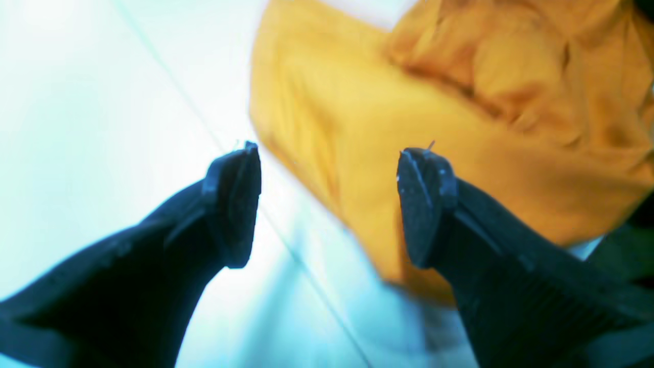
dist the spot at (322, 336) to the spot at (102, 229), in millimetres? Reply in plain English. About 161 millimeters.
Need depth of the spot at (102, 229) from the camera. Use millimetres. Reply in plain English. Estimated at 182 millimeters.
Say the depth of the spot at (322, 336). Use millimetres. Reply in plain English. Maybe 181 millimeters.
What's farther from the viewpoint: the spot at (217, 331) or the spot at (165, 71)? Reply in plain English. It would be the spot at (165, 71).
